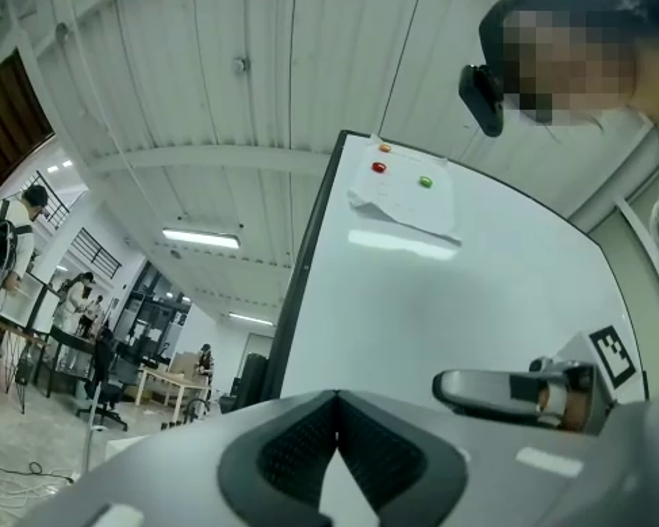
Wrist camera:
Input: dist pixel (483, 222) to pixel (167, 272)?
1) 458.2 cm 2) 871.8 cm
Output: 1
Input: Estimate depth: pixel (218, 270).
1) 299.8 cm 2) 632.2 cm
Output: 1
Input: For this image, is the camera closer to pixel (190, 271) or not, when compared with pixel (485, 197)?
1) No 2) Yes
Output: 1
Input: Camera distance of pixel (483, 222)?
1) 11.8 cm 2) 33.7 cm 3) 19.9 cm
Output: 2
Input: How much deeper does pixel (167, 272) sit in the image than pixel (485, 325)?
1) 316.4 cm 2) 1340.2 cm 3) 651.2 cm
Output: 1
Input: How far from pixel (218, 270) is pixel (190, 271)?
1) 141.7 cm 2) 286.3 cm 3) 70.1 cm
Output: 3
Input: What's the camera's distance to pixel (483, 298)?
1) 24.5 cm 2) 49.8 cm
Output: 1
